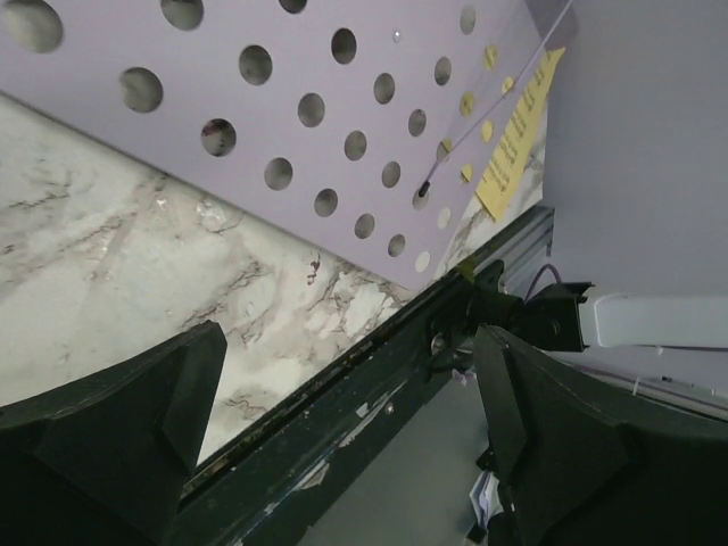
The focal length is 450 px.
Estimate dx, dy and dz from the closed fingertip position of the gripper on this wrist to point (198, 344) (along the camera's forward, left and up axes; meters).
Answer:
(-0.020, 0.042, 0.000)

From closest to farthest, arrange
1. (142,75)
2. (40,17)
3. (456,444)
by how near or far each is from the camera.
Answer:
(40,17) < (142,75) < (456,444)

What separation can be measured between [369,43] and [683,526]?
287 millimetres

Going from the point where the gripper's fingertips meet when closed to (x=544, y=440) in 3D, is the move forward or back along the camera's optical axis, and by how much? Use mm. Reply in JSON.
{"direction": "back", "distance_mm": 53}

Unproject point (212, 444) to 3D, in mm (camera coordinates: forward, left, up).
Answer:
(304, 107, -114)

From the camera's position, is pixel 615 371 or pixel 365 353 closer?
pixel 365 353

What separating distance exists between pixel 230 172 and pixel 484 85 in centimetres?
23.4

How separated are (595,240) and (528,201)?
0.148 m

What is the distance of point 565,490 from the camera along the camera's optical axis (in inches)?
3.36

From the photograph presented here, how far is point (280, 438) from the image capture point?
357mm

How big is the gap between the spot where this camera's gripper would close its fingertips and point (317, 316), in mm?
216

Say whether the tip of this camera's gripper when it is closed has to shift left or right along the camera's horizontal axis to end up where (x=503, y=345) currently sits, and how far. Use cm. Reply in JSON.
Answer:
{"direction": "right", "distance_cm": 4.4}

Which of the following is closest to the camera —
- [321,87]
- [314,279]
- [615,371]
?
[321,87]

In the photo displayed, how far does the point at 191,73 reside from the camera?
219mm

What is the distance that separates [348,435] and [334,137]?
0.281m

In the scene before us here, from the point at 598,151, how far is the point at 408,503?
0.581 meters

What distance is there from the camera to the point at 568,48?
64.8cm

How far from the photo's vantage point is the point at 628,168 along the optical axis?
2.178ft

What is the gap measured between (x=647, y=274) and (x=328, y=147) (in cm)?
63.8

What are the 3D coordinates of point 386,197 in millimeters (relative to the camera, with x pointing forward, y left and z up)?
(339, -14, 62)

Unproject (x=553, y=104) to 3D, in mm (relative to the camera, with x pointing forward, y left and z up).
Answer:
(690, -289, 272)

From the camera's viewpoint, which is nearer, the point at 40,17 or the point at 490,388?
the point at 490,388

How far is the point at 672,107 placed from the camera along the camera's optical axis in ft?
1.972

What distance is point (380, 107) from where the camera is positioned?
0.302 meters

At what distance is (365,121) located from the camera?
29.9 cm

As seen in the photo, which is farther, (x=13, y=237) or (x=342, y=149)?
(x=342, y=149)

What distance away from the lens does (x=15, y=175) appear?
189 millimetres
